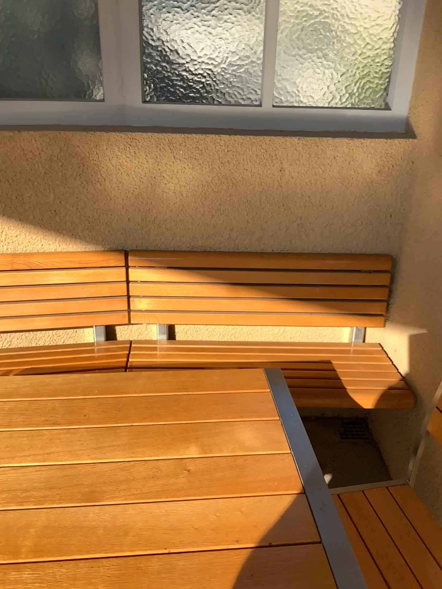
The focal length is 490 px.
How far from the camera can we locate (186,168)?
1871 mm

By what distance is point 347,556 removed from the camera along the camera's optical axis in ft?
2.80

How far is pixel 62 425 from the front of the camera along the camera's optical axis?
1.12 meters

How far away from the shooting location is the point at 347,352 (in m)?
2.05

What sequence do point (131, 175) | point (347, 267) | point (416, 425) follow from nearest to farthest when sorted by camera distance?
point (416, 425), point (131, 175), point (347, 267)

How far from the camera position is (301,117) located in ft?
6.41

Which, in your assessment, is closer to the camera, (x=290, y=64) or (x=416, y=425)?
(x=416, y=425)

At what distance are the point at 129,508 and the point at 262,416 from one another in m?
0.39

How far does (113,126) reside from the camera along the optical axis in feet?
6.21

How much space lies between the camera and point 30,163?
1.83m

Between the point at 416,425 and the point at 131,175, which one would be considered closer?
the point at 416,425

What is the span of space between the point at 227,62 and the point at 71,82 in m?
0.61

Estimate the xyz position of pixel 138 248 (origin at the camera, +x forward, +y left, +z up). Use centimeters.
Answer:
(200, 34, 18)

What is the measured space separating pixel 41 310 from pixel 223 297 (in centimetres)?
73

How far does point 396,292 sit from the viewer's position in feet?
6.65

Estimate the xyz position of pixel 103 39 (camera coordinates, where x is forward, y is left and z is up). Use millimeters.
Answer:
(1813, 436, 934)

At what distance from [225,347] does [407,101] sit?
119 cm

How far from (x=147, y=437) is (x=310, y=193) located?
47.7 inches

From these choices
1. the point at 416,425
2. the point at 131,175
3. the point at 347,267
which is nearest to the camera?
the point at 416,425

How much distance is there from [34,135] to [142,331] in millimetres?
861

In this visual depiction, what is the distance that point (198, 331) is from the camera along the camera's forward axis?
2086 mm

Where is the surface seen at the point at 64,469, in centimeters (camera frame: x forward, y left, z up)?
(100, 32, -36)

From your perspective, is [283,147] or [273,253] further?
[273,253]
